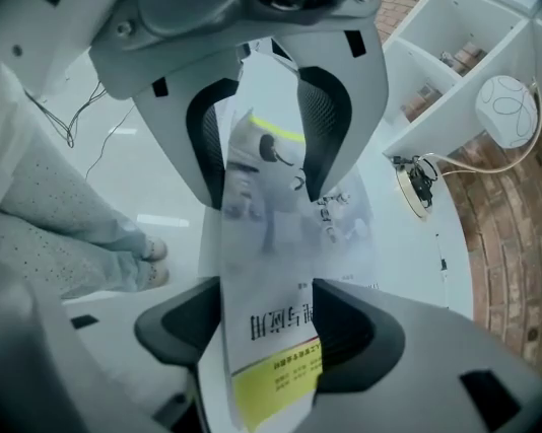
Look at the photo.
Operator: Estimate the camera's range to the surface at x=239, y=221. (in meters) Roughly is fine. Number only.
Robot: 0.11
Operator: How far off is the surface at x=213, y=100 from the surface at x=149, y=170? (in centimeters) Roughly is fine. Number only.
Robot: 103
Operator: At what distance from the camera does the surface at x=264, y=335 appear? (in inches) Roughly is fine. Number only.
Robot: 4
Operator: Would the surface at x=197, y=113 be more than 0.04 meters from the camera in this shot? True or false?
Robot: true
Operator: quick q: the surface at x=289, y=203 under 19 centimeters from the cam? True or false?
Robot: true
